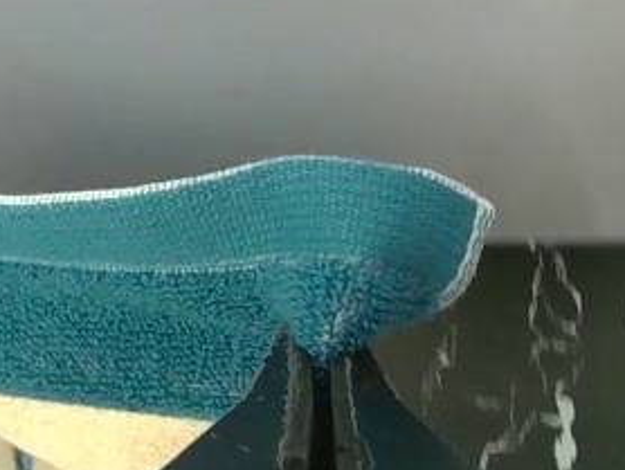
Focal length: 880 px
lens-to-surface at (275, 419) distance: 10.3 cm
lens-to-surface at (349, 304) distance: 12.7 cm
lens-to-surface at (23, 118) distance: 36.2 cm
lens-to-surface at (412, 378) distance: 38.0 cm
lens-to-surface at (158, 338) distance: 15.8 cm
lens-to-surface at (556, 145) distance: 31.3 cm
